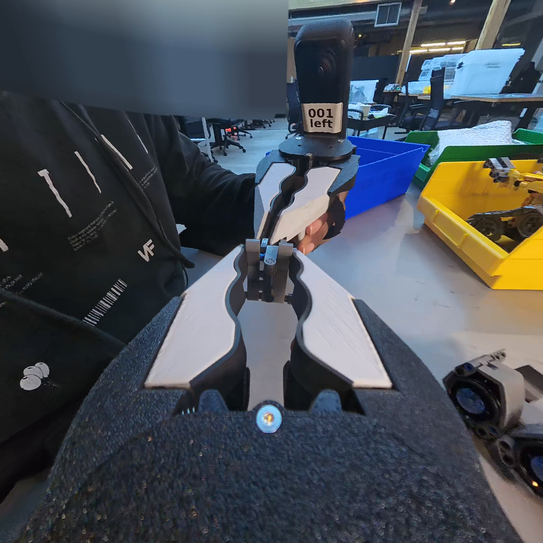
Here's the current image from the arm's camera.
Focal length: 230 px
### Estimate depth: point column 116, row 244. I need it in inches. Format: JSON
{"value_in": 7.9}

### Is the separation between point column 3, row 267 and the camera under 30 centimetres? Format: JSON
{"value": true}

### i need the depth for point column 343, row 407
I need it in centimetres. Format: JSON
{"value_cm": 6.6}

